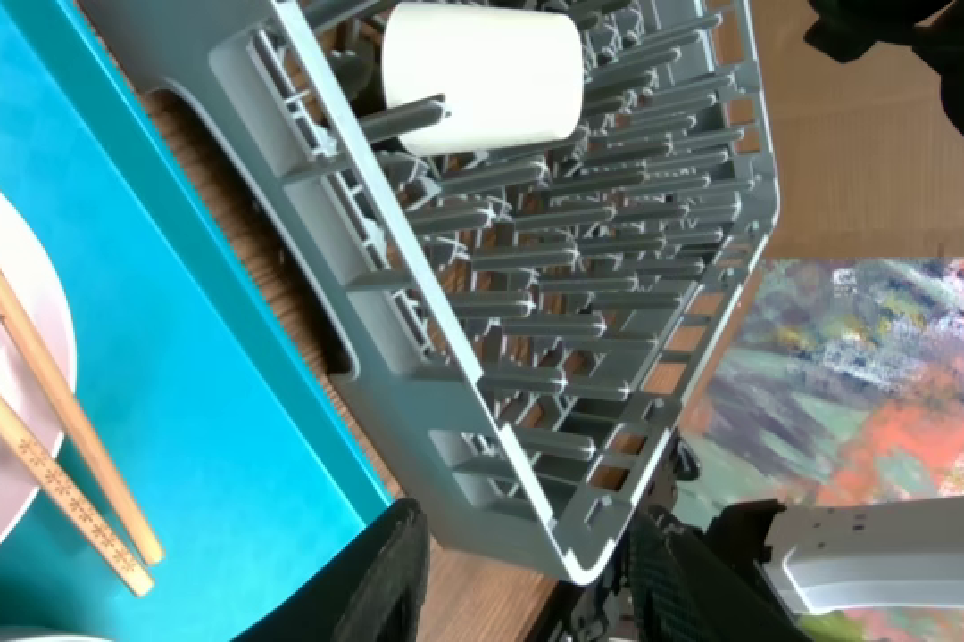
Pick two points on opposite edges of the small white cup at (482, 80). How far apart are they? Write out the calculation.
Real span: about 9.5 cm
Edges: (382, 80), (582, 80)
Span in the image = 582 - 382 = 200 px
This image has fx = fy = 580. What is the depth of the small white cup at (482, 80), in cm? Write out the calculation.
Depth = focal length * real span / span in the image = 580 * 9.5 / 200 = 27.6 cm
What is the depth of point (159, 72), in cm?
22.6
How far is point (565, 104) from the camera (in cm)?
27.6
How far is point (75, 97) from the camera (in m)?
0.220
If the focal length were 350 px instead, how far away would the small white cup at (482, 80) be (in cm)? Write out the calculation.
Depth = focal length * real span / span in the image = 350 * 9.5 / 200 = 16.6 cm
